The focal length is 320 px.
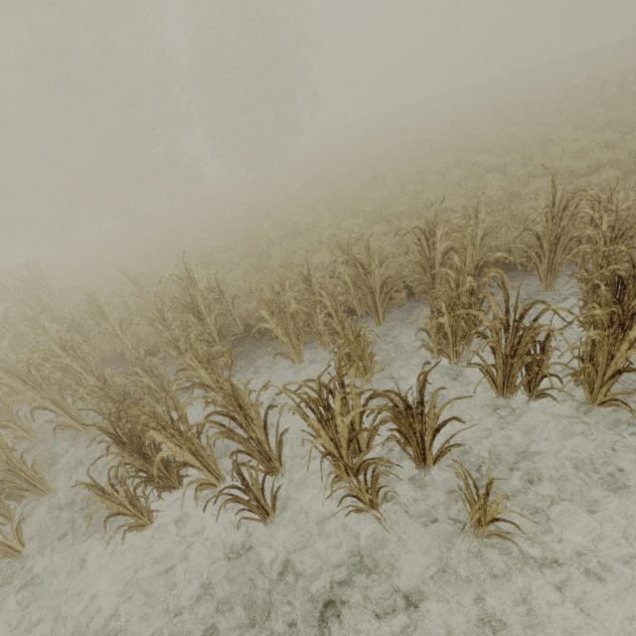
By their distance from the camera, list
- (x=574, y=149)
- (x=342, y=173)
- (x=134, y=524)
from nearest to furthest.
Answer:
(x=134, y=524), (x=574, y=149), (x=342, y=173)

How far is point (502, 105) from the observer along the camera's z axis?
64.7ft

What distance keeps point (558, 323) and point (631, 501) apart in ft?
8.68

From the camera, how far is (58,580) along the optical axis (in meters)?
4.04

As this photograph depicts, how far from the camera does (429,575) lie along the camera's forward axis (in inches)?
122

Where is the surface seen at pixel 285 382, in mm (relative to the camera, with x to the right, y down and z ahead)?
(-583, 1157, 5738)

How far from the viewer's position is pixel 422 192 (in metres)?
11.7

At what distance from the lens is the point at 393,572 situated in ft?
10.4

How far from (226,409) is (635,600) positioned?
4959 millimetres

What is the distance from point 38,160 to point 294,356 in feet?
94.2

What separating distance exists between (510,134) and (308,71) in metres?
29.8

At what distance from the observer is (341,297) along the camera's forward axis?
561 centimetres

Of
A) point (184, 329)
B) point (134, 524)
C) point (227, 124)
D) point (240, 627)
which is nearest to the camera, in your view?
point (240, 627)

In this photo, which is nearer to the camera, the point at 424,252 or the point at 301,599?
the point at 301,599

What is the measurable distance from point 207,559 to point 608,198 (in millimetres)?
6759

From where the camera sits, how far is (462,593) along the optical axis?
115 inches

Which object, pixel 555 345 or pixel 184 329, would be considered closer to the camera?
pixel 555 345

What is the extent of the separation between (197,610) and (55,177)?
1246 inches

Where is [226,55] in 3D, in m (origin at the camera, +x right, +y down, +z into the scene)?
(-6.40, -18.31, 22.16)

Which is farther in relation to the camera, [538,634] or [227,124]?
[227,124]

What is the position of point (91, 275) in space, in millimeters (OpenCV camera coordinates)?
(-10720, -2003, 15078)

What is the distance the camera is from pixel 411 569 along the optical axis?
10.4 ft

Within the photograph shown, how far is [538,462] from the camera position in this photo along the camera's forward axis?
360 cm
